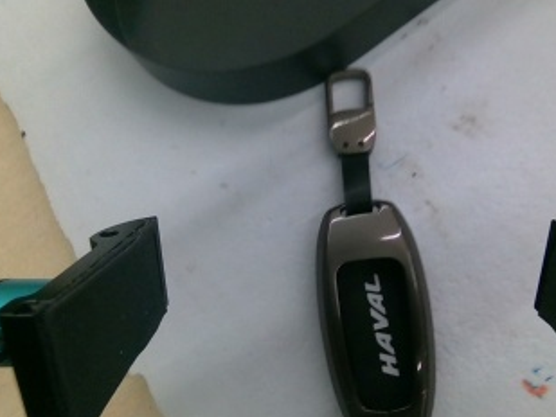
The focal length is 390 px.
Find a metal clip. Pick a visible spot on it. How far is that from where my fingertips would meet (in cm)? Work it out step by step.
Where the fingertips would meet: pixel (344, 238), depth ≈ 11.4 cm
Metal clip: pixel (349, 121), depth ≈ 17.4 cm
Ahead = object depth − fingertip depth = 17.4 − 11.4 = 6.0 cm
Right of the fingertips ≈ 0.8 cm
Down from the fingertips ≈ -4.8 cm
Straight-line distance = √(ahead² + right² + down²) = √(6.0² + 0.8² + (-4.8)²) = 7.7 cm
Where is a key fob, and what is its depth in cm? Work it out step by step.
Position in the image: (371, 279)
Edge pixels: (323, 325), (428, 310)
Size in pixels = √((428 − 323)² + (325 − 310)²) = 106 px
Real size ≈ 3.9 cm
Depth = focal length × real size / size in pixels = 390 × 3.9 / 106 = 14.3 cm
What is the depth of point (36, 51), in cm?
21.0
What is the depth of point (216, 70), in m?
0.159
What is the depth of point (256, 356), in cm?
16.3
